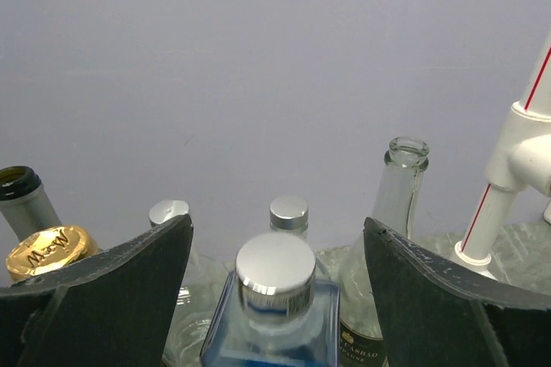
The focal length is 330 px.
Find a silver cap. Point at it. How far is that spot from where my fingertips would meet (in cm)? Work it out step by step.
Where the fingertips would meet: at (277, 224), depth ~ 14.9 cm
Silver cap: at (274, 259), depth ~ 13.7 cm
Ahead = object depth - fingertip depth = 13.7 - 14.9 = -1.2 cm
Right of the fingertips ~ -0.1 cm
Down from the fingertips ~ 1.3 cm
Straight-line distance = sqrt(ahead**2 + right**2 + down**2) = sqrt((-1.2)**2 + (-0.1)**2 + 1.3**2) = 1.8 cm
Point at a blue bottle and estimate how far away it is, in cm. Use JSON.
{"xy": [274, 324], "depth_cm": 13.9}
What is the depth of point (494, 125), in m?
0.499
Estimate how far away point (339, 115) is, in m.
0.449
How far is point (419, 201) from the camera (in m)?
0.559
